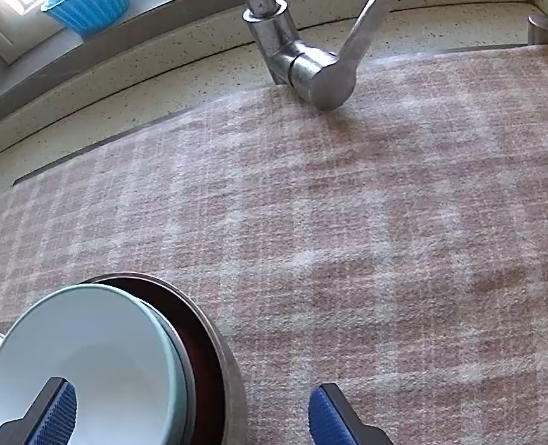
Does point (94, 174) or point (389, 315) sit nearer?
point (389, 315)

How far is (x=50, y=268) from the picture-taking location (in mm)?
308

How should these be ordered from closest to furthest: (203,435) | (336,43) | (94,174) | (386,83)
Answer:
(203,435) → (386,83) → (94,174) → (336,43)

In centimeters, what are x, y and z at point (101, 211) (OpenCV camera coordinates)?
(-15.1, -1.3, 32.2)

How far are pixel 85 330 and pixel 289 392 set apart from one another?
0.12 m

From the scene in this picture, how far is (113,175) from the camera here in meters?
0.35

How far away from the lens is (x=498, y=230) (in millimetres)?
219

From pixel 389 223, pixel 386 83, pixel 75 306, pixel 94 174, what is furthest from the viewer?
pixel 94 174

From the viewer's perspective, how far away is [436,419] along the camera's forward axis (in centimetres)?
17.7

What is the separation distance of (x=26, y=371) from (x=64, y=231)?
200 millimetres

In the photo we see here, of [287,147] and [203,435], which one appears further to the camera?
[287,147]

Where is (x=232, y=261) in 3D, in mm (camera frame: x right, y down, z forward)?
(-27, 26, 259)

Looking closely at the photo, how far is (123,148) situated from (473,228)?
31.6 centimetres

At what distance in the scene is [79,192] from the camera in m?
0.35

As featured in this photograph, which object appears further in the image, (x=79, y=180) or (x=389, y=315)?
(x=79, y=180)

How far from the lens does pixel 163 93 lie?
0.45 metres

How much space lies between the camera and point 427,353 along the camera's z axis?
0.648 feet

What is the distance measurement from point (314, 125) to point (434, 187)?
0.343 feet

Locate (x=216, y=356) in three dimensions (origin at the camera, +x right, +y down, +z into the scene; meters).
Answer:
(-0.023, 0.056, 0.155)

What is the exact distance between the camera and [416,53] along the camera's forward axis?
1.178ft

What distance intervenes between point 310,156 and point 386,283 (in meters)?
0.11

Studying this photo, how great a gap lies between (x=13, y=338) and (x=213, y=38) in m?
0.40

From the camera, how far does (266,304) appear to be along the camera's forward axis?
23.6 cm
